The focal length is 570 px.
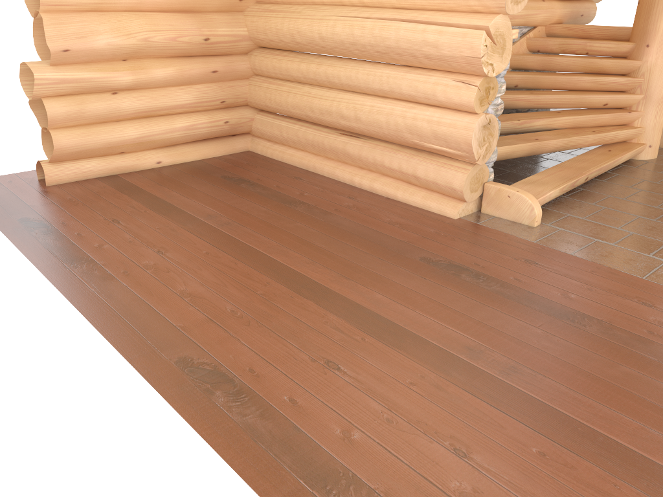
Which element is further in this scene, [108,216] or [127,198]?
[127,198]

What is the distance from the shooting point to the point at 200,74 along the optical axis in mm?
6206

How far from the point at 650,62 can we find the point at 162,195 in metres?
5.53

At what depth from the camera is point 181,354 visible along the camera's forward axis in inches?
118

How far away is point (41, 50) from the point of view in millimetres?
5438

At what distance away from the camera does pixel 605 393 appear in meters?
2.76

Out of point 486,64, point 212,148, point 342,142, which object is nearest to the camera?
point 486,64

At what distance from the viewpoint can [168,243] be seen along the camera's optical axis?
4329 mm

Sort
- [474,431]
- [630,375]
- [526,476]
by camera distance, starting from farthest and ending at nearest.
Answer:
1. [630,375]
2. [474,431]
3. [526,476]

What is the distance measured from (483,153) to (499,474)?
9.86 ft

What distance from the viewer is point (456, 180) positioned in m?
4.83

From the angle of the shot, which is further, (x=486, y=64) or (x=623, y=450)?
(x=486, y=64)

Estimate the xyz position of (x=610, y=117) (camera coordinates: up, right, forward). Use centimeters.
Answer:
(148, 316, 650)

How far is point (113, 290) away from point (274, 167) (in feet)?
9.72

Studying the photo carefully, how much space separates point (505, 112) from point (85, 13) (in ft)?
16.3

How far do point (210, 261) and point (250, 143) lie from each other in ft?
10.5

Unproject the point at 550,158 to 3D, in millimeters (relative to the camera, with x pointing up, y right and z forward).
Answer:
(1064, 2601, 6814)

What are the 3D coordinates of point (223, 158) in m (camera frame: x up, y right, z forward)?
(1.04, -1.25, 6.60)

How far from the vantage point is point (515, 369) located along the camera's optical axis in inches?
115

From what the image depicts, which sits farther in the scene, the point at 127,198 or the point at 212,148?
the point at 212,148

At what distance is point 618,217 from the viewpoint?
16.5 feet

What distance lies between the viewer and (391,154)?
17.6 ft

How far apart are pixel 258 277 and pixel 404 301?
0.99 meters
